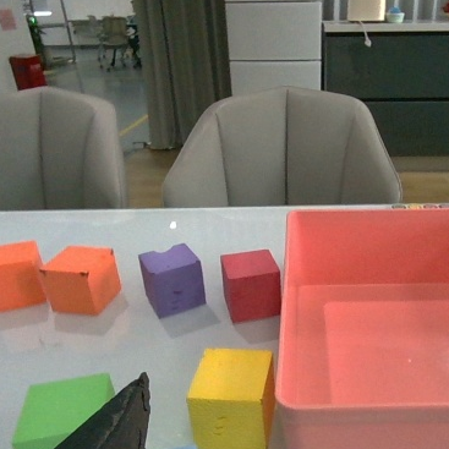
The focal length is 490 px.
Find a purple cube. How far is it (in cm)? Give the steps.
Position in the image: (173, 277)
Endpoints: (166, 251), (182, 311)
Span in pixels = √((182 - 166)² + (311 - 251)²) = 62 px
Real span ≈ 7.5 cm
Distance = focal length · real span / span in pixels = 490 · 7.5 / 62 = 59.3 cm
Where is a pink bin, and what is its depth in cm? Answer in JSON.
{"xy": [428, 332], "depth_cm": 54.4}
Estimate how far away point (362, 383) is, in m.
0.476
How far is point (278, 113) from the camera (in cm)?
106.1
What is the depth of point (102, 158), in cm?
101.4
